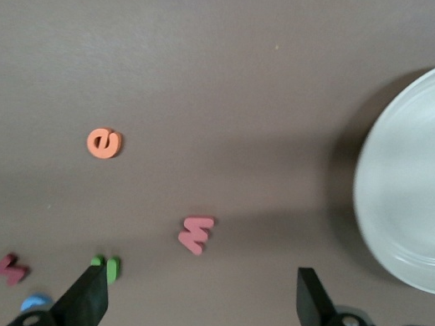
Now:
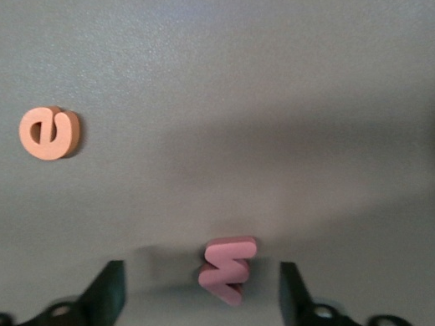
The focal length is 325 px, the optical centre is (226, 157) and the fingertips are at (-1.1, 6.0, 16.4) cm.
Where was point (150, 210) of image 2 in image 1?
[155, 194]
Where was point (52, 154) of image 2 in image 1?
[104, 155]
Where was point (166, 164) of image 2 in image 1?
[168, 168]
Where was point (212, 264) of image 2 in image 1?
[187, 229]
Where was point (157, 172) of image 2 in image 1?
[162, 172]
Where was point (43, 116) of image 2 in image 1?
[102, 133]
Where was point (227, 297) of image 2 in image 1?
[193, 249]
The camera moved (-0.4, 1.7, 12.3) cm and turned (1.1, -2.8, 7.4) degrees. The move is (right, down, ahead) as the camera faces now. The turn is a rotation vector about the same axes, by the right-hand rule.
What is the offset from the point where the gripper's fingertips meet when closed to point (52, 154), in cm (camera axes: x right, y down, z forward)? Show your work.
Same point in image 1: (104, 155)
Lens distortion: small
Without the rotation = (104, 155) rotated by (-1.1, 2.8, -7.4) degrees = (123, 176)
Shift in x = 123 − 52 = 71 px
Pixels from centre = 123 − 226 = -103 px
Depth = (focal length × move right − pixels from centre × move ahead) ÷ shift = (325 × (-0.4) − (-103) × 12.3) ÷ 71 = (-130 − (-1266.9)) ÷ 71 = 1136.9 ÷ 71 = 16.0 cm
Right of the camera = (x − centre x) × depth ÷ focal length = (52 − 226) × 16.0 ÷ 325 = -8.6 cm
Down from the camera = (y − centre y) × depth ÷ focal length = (154 − 157) × 16.0 ÷ 325 = -0.1 cm
Offset = (right, down, depth) − fingertips = (-8.6, -0.1, 16.0) − (-1.1, 6.0, 16.4) = (-7.5, -6.1, -0.4) cm
Is that point where the fingertips would close? no
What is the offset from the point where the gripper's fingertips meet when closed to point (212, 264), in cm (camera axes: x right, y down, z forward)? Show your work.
Same point in image 1: (187, 229)
Lens distortion: small, but the point shifts too little to triangulate reliably
Depth ≈ 16.7 cm
Right of the camera = (x − centre x) × depth ÷ focal length = (212 − 226) × 16.7 ÷ 325 = -0.7 cm
Down from the camera = (y − centre y) × depth ÷ focal length = (264 − 157) × 16.7 ÷ 325 = 5.5 cm
Offset = (right, down, depth) − fingertips = (-0.7, 5.5, 16.7) − (-1.1, 6.0, 16.4) = (0.4, -0.5, 0.3) cm
Is that point where the fingertips would close? yes
